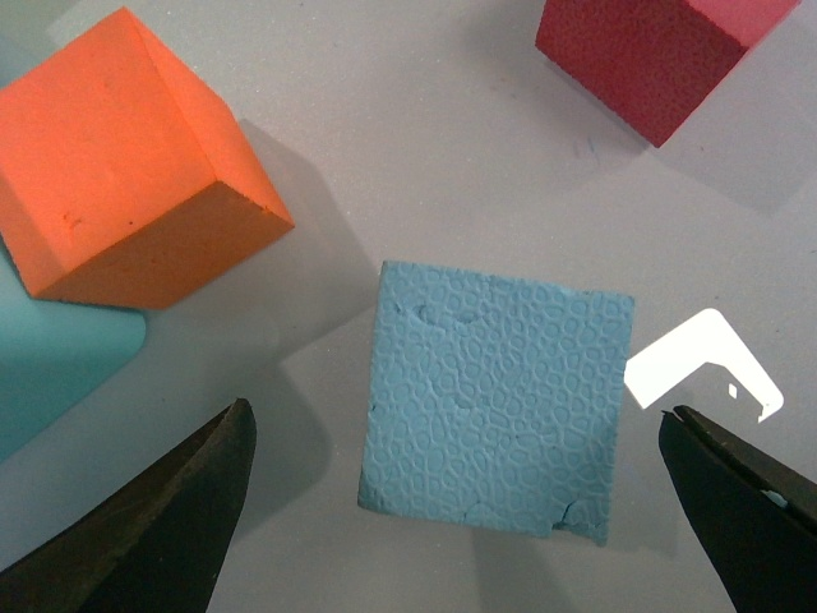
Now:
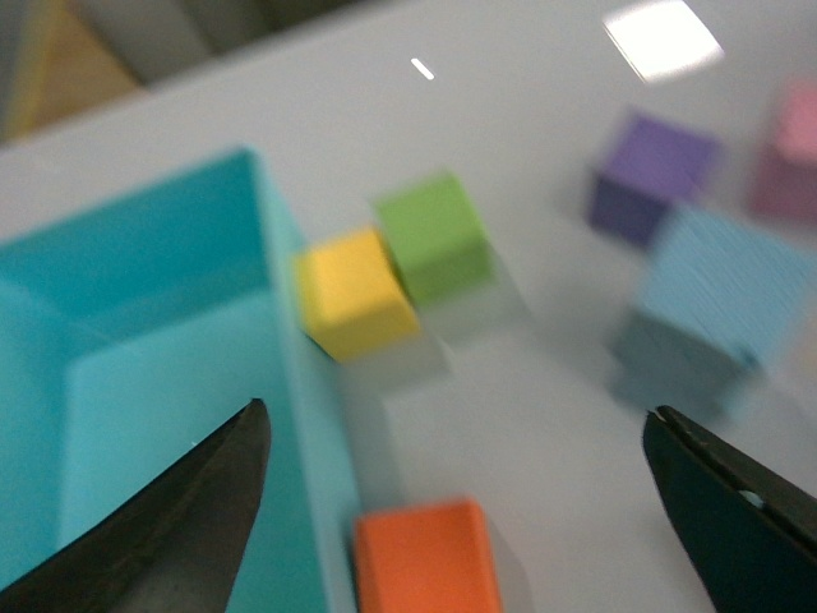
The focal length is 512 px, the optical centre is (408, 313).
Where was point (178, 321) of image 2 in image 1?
out of view
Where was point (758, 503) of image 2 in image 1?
on the gripper
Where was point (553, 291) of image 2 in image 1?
out of view
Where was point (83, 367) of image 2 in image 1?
out of view
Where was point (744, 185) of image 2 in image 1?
out of view
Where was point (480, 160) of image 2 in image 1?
out of view
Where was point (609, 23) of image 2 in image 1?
out of view
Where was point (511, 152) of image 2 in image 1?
out of view
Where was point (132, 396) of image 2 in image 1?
out of view
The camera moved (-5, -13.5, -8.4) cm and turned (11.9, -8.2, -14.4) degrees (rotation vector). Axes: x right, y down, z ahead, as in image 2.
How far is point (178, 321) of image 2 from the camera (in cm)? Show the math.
In image 1: out of view, so can't triangulate
Estimated depth ≈ 38.3 cm
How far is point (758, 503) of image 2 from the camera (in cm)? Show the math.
In image 1: it moves with the camera, so can't triangulate
Estimated depth ≈ 7.2 cm
